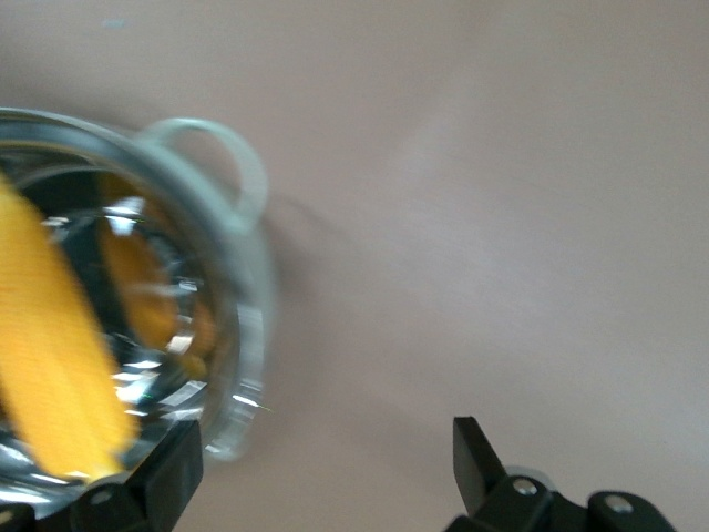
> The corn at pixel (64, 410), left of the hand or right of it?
left
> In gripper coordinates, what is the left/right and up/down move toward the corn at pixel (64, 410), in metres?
left 0.142, down 0.022
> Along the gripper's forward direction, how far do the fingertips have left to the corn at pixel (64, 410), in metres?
0.059
